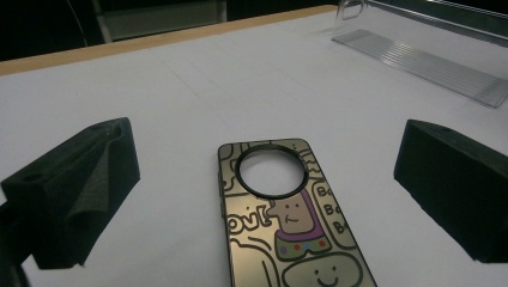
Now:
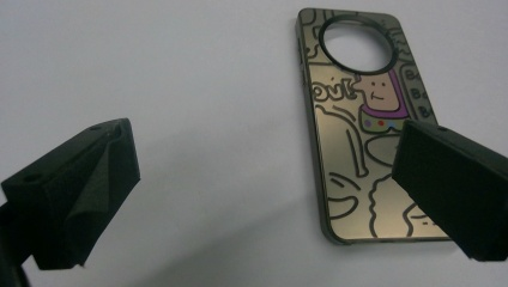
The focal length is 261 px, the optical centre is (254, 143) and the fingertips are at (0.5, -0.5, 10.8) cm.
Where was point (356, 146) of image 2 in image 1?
[273, 278]
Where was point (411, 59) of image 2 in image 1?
[322, 175]
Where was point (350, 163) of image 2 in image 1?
out of view
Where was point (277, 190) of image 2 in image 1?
out of view
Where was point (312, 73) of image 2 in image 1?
[227, 206]
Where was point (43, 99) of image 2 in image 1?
out of view
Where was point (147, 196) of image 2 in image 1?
out of view
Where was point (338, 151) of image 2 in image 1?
out of view
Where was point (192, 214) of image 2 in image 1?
out of view
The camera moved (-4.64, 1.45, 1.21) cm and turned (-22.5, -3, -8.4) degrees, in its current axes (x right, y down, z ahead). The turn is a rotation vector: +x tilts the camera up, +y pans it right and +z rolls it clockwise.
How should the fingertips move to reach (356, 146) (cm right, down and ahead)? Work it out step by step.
Same point in image 1: (273, 278)
Lens distortion: small
Without the rotation = (273, 278) rotated by (22.5, 3, 8.4) degrees = (273, 168)
Disparity in x = 273 − 356 = -83 px
Pixels from centre = 273 − 254 = 19 px
Depth = (focal length × move right − pixels from centre × move ahead) / disparity = (261 × (-4.64) − 19 × 1.21) / (-83) = (-1211.04 − 22.99) / (-83) = -1234.03 / (-83) = 14.9 cm
Right of the camera = (x − centre x) × depth / focal length = (356 − 254) × 14.9 / 261 = 5.8 cm
Down from the camera = (y − centre y) × depth / focal length = (146 − 143) × 14.9 / 261 = 0.2 cm
From the fingertips = (right, down, depth) − fingertips = (5.8, 0.2, 14.9) − (0.5, -0.5, 10.8) = (5.3, 0.7, 4.1) cm
Between the fingers? no
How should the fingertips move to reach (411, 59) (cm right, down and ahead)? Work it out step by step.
Same point in image 1: (322, 175)
Lens distortion: small
Without the rotation = (322, 175) rotated by (22.5, 3, 8.4) degrees = (341, 82)
Disparity in x = 341 − 411 = -70 px
Pixels from centre = 341 − 254 = 87 px
Depth = (focal length × move right − pixels from centre × move ahead) / disparity = (261 × (-4.64) − 87 × 1.21) / (-70) = (-1211.04 − 105.27) / (-70) = -1316.31 / (-70) = 18.8 cm
Right of the camera ≈ 11.4 cm
Down from the camera ≈ -6.2 cm
From the fingertips = (right, down, depth) − fingertips = (11.4, -6.2, 18.8) − (0.5, -0.5, 10.8) = (10.9, -5.7, 8.0) cm
Between the fingers? no
